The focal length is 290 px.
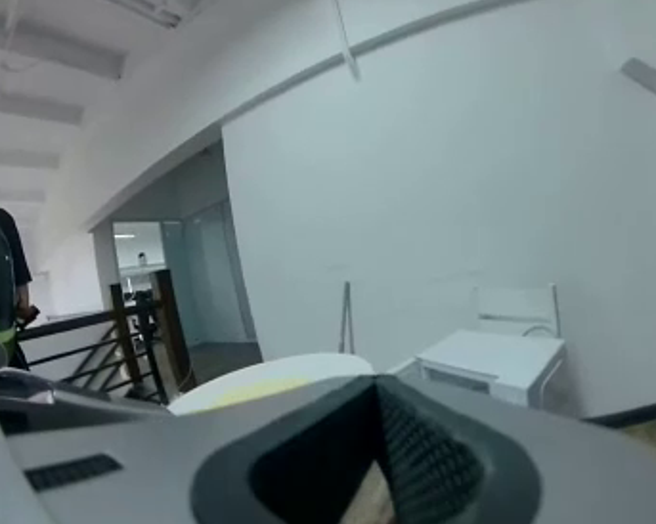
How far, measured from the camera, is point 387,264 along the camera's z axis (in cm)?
133.6

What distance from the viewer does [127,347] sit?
2918 mm

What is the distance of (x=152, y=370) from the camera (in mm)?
2384

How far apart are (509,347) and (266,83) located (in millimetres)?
1765

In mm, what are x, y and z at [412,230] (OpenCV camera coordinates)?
(375, -139, 1248)

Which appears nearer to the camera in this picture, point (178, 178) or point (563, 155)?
point (563, 155)

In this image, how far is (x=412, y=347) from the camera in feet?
4.359

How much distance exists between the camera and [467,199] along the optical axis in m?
1.102

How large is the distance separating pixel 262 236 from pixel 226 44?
1344 mm

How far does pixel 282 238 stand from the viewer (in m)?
1.640

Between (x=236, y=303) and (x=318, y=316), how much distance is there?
3435mm

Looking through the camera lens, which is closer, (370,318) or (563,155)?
(563,155)

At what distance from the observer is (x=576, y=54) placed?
740mm

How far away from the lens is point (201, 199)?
14.705ft

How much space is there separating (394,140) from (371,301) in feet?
2.556

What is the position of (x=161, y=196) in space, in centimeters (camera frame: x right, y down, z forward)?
(-280.7, -102.9, 455.9)

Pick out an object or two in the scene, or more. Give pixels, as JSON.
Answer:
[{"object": "plate", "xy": [266, 379]}]

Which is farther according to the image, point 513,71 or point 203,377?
point 203,377
